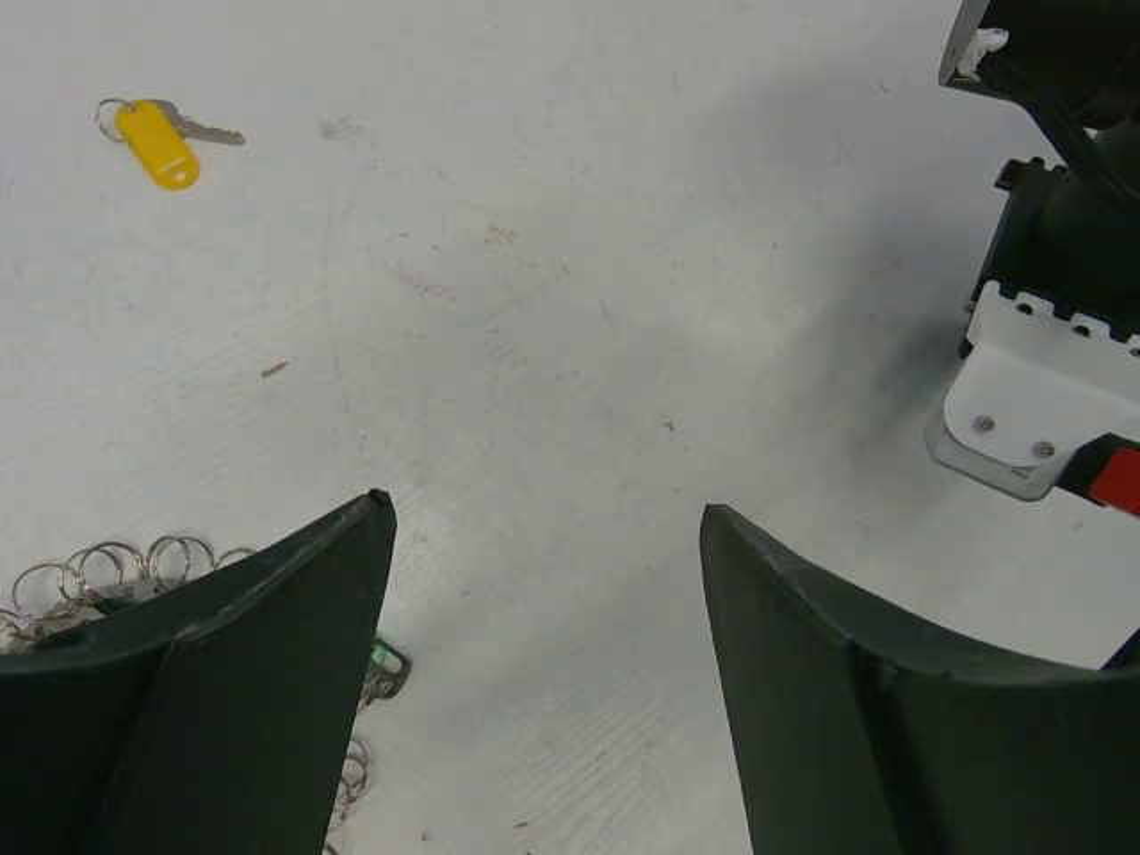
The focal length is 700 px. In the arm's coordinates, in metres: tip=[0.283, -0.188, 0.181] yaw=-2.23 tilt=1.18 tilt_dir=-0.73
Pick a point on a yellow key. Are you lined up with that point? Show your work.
Yellow key: at (157, 143)
Spot straight below the gripper: (496, 580)
Error right in the picture ≈ -0.170 m
Error up in the picture ≈ 0.198 m
Picture right, in the arm's axes = (cos(yaw), sin(yaw)) = (cos(-2.23), sin(-2.23)) = (-0.612, -0.790)
Picture up, in the arm's axes = (-sin(yaw), cos(yaw)) = (0.790, -0.612)
Move = error right × picture right + error up × picture up = -0.170 × (-0.612, -0.790) + 0.198 × (0.790, -0.612) = (0.260, 0.013) m
Target = tip + move = (0.283, -0.188) + (0.260, 0.013) = (0.543, -0.175) m
Distance to move = √(0.260² + 0.013²) = 0.260 m
Lined up (within 0.02 m)? 0.260 ≥ 0.02, so no
